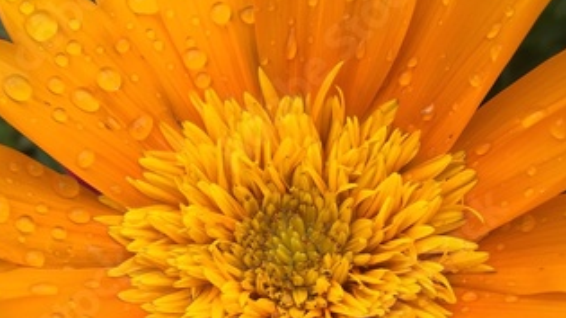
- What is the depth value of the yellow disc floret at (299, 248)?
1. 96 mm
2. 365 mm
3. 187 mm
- 3. 187 mm
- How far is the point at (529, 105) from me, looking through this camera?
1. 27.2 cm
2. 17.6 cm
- 2. 17.6 cm
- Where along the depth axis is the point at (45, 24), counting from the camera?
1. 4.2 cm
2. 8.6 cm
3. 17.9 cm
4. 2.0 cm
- 3. 17.9 cm
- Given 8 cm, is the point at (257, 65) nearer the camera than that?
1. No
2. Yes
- 1. No
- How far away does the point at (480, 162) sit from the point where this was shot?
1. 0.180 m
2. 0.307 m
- 1. 0.180 m
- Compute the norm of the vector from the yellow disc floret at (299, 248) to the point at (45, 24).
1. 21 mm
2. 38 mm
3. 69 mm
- 2. 38 mm
